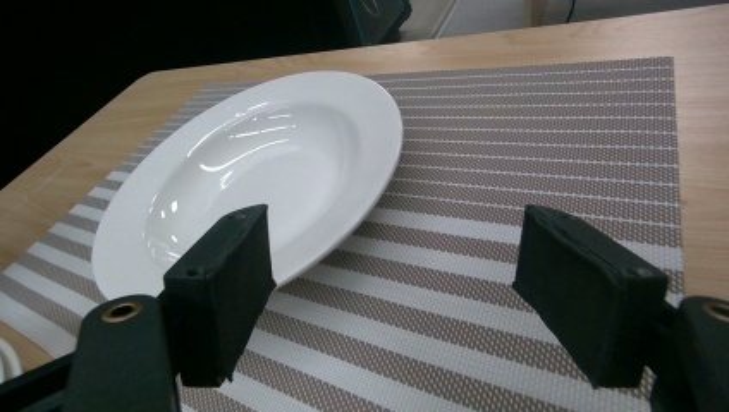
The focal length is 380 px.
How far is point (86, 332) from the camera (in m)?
0.059
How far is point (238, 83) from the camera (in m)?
0.429
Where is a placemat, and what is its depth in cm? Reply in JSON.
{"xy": [401, 330], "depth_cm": 17.4}
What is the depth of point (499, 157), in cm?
22.7
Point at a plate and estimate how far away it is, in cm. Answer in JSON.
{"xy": [293, 146], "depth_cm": 28.8}
